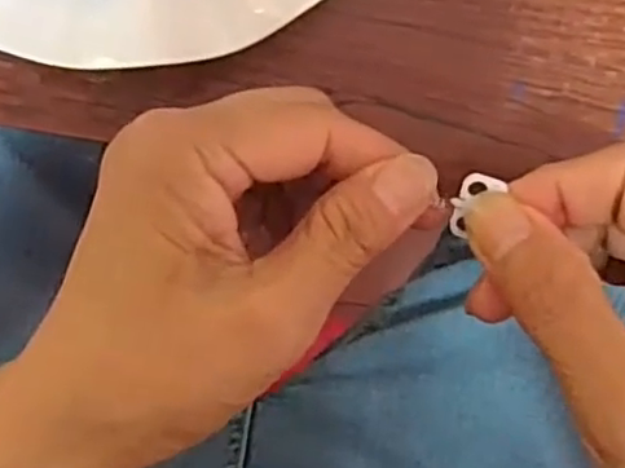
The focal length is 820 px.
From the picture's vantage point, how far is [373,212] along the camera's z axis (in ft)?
0.693

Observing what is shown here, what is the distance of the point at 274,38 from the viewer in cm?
24.4

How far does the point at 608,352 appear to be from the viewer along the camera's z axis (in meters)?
0.189

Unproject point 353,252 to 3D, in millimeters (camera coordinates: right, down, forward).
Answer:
(11, 4, 209)

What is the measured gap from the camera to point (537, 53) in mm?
274

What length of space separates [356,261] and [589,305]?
58mm

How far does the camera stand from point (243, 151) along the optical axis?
0.203m

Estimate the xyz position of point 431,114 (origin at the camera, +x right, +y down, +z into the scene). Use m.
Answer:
(0.041, -0.041, 0.273)

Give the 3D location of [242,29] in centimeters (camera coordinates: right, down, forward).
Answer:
(-2.0, -6.1, 24.1)

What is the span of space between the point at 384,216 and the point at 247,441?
0.226 m

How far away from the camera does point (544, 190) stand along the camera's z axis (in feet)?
0.685

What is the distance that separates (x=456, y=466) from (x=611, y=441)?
22.4 cm

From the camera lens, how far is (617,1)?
0.908 ft

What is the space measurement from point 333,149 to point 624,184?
0.246ft

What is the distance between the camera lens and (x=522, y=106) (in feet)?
0.897

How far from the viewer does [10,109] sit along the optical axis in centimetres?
26.0

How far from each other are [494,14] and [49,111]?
0.493ft
